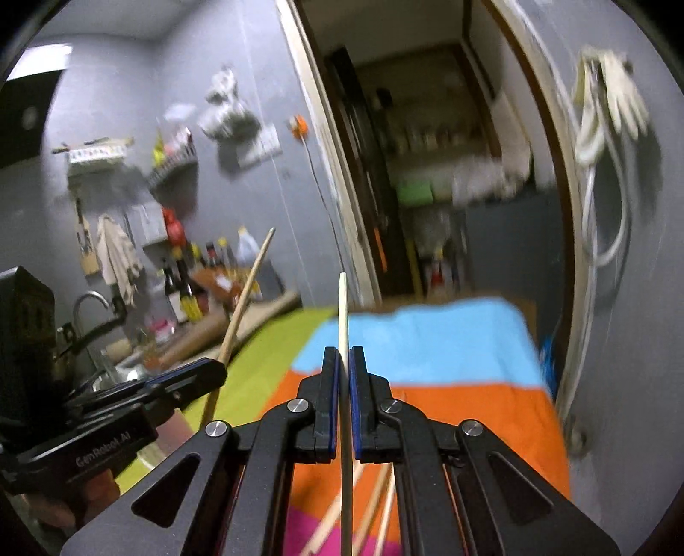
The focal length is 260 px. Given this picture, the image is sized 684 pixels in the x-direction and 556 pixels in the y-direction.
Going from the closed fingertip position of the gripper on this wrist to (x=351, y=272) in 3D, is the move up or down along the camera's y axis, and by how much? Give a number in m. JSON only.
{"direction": "up", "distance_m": 0.076}

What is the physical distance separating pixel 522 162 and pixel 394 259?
936 mm

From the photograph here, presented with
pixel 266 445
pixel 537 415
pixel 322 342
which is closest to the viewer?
pixel 266 445

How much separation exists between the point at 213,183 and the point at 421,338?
0.889m

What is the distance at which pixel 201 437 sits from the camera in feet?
0.198

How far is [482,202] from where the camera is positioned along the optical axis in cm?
95.3

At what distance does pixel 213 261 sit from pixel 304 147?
0.529 meters

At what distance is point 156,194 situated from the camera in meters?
0.884

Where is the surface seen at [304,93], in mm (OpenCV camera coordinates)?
(-106, -579, 635)

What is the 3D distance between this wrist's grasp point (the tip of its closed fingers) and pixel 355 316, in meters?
0.379

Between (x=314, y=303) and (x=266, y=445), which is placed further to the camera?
(x=314, y=303)

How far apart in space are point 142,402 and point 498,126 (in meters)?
1.844

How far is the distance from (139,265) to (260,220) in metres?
0.516

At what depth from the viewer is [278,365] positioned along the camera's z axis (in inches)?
16.26

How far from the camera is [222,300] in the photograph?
78.4 cm

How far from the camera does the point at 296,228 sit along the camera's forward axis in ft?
2.624

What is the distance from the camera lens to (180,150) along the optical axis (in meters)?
0.753

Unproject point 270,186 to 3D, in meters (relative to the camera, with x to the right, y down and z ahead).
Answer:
(-0.220, -0.317, 0.777)

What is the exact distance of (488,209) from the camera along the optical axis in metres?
0.884

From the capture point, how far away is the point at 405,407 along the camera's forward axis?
80mm

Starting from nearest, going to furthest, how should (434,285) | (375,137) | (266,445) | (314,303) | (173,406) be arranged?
(266,445) → (173,406) → (314,303) → (375,137) → (434,285)

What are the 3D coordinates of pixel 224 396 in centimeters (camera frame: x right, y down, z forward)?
(-18.4, 17.7, 36.7)

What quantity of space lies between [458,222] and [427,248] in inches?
31.35

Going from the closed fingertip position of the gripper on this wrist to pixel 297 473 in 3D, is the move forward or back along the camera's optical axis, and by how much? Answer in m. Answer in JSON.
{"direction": "forward", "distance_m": 0.087}

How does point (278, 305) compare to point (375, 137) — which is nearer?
point (278, 305)

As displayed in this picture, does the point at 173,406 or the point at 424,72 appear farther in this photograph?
the point at 424,72

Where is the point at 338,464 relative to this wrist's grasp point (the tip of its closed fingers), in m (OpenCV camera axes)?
(-0.002, 0.142, 0.090)
